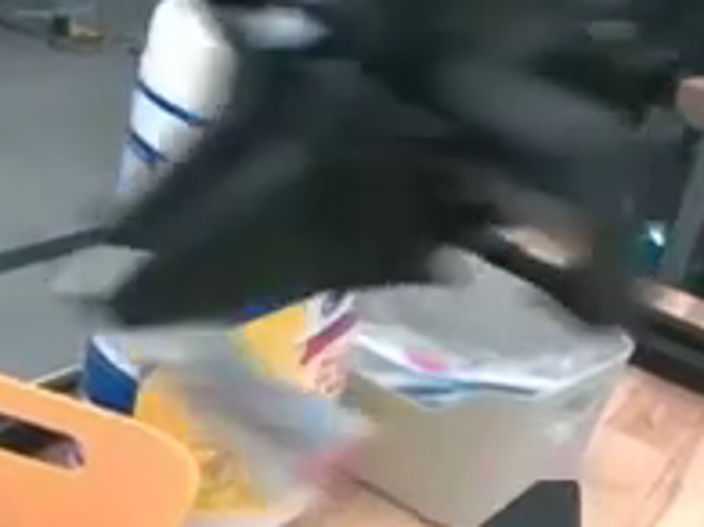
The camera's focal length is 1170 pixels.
How far into the scene is pixel (492, 290), counting from the camera? No need to be exact. Tell me briefly.
The camera sees pixel (492, 290) at a depth of 26 inches.
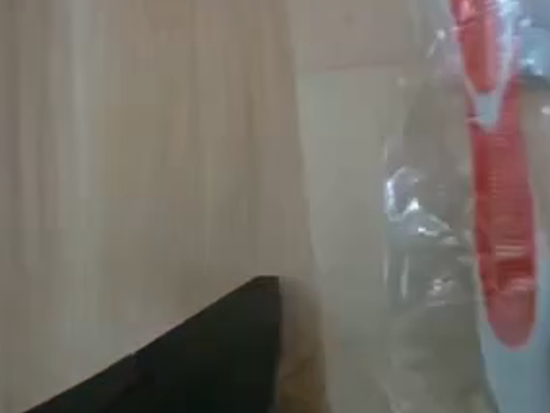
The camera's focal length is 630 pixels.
How far into the scene is pixel (212, 185), counting from the camera? No need to be exact. Tell me briefly.
The camera sees pixel (212, 185) at a depth of 5 inches.
